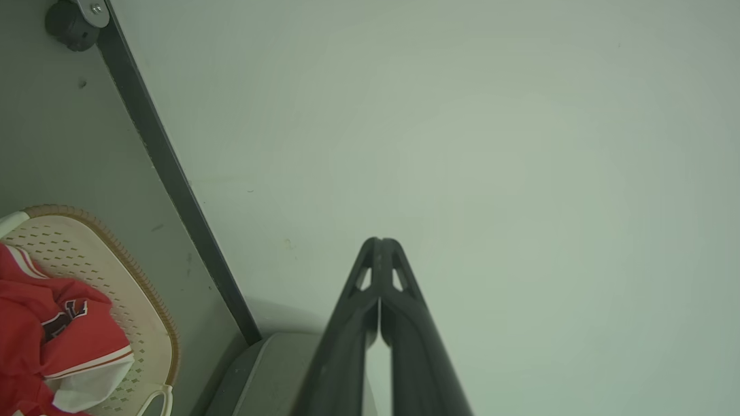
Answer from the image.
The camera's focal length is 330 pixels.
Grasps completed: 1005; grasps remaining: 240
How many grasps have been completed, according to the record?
1005 grasps
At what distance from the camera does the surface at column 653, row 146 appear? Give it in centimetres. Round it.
~51 cm
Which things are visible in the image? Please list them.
Gripper, pale wall, dark strip, floor, basket, red and white fabric, caster wheel, rounded grey object
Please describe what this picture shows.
A dark gripper points towards a pale, plain surface edged by a dark strip, with a cream basket holding red and white fabric at the left.
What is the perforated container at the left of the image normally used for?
It is normally used for holding or carrying laundry.
